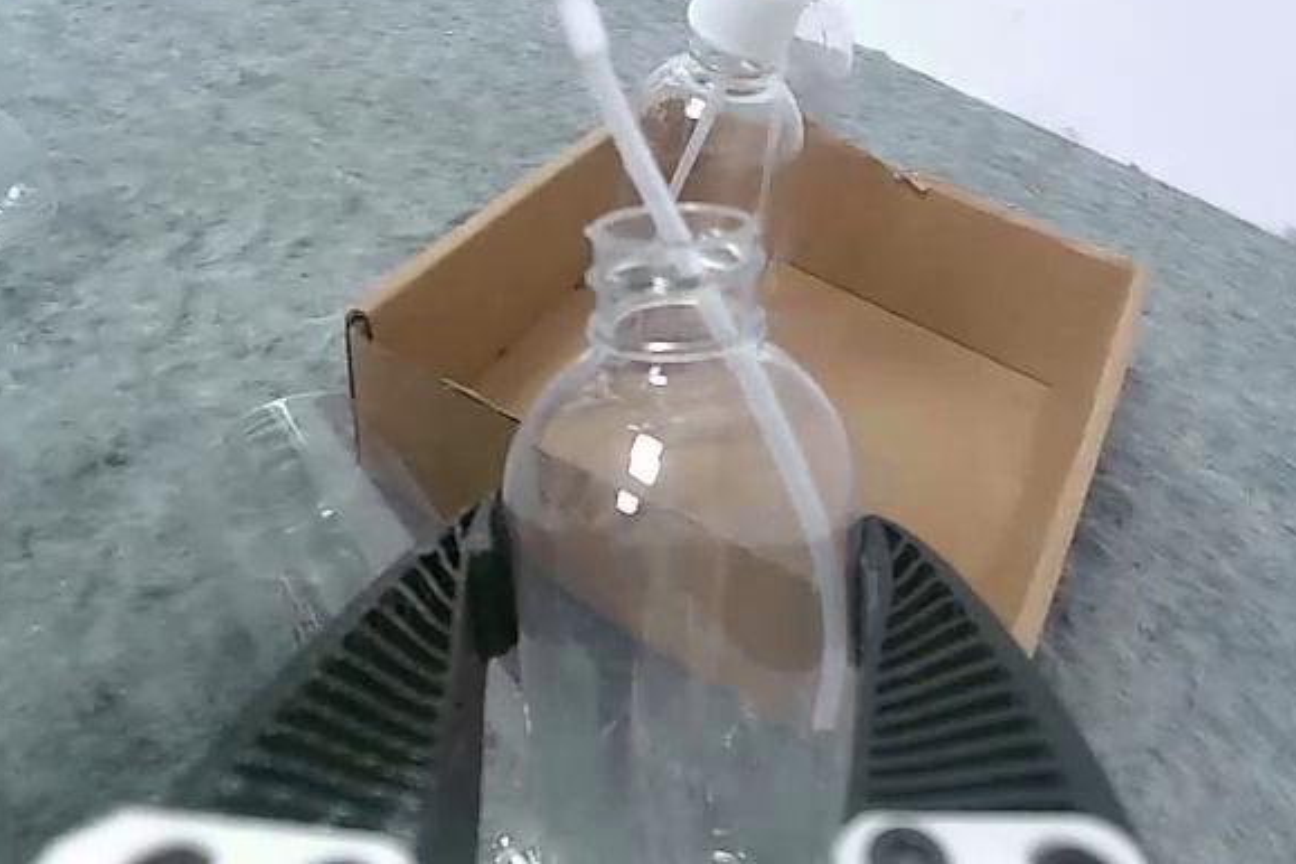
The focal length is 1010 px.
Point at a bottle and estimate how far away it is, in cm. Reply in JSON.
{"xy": [674, 656], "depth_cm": 12.6}
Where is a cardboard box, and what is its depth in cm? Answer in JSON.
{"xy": [968, 336], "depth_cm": 33.6}
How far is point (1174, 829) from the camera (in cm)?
25.2
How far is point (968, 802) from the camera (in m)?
0.078
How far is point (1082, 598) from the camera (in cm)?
29.9
